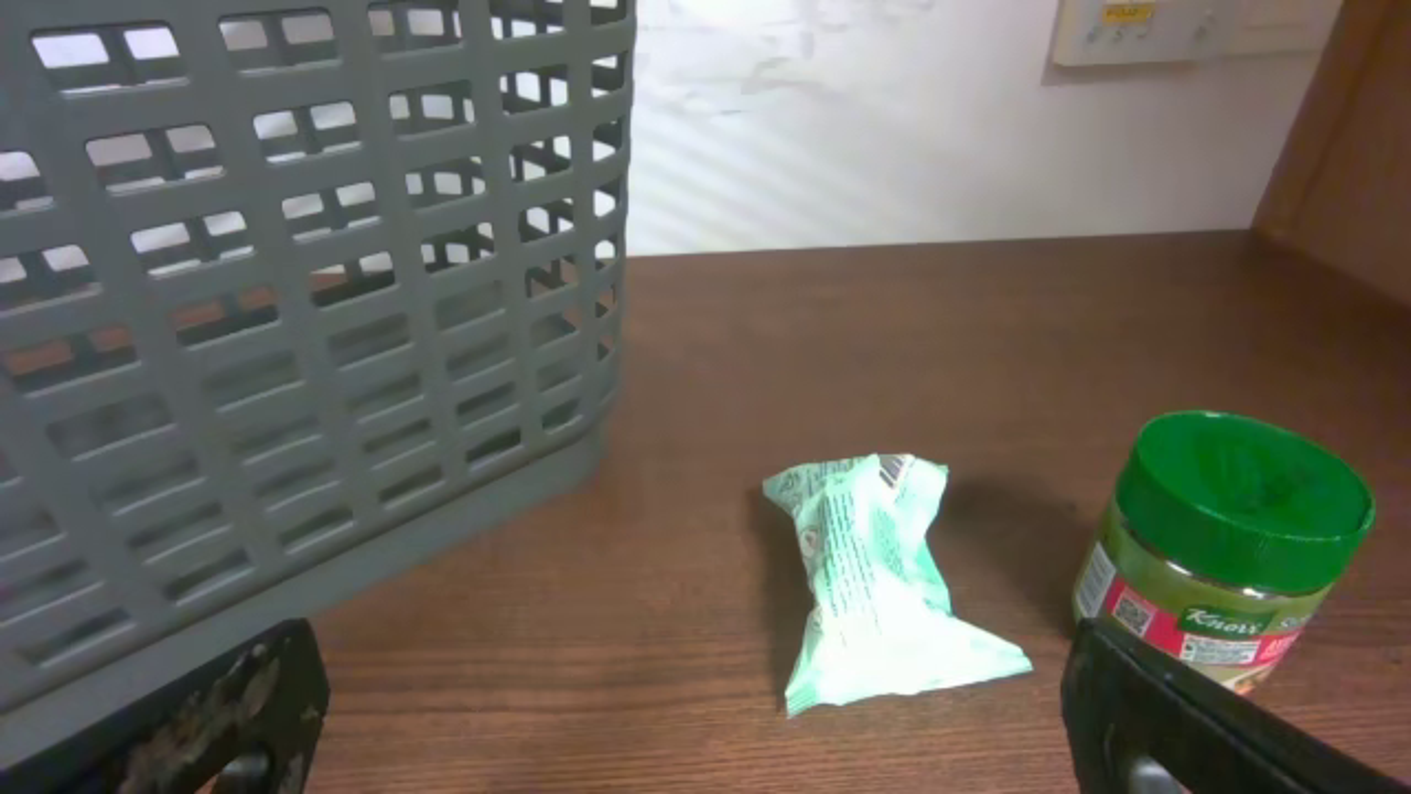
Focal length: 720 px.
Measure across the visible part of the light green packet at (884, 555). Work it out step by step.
Real size ≈ 9.6 cm
Endpoints: (867, 458), (909, 694)
Size in pixels = √((909 - 867)² + (694 - 458)²) = 240 px
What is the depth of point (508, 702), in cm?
26.1
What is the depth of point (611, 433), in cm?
39.8
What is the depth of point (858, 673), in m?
0.24
